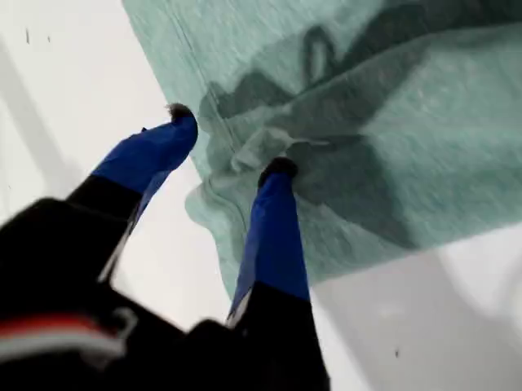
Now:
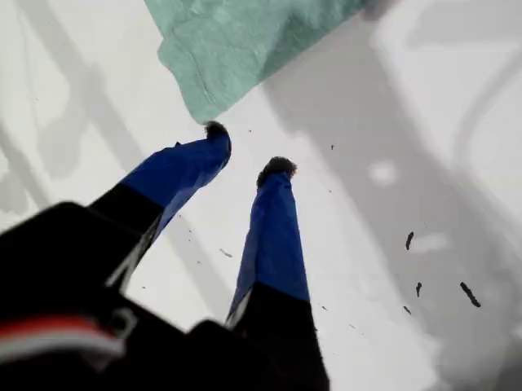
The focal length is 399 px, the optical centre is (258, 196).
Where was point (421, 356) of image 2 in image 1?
out of view
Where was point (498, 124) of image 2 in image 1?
out of view
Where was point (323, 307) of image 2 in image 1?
out of view
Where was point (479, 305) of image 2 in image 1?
out of view
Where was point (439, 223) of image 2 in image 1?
out of view
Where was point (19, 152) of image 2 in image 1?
out of view
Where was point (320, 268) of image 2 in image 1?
out of view
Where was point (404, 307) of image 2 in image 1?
out of view
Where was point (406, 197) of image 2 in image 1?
out of view
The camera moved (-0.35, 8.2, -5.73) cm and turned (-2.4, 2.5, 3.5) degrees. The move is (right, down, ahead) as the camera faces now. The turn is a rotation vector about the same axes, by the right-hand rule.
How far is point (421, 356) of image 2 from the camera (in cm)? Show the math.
Match in image 1: out of view, so can't triangulate
Estimated depth ≈ 24.5 cm
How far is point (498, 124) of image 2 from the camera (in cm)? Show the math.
Match in image 1: out of view, so can't triangulate
Estimated depth ≈ 17.3 cm
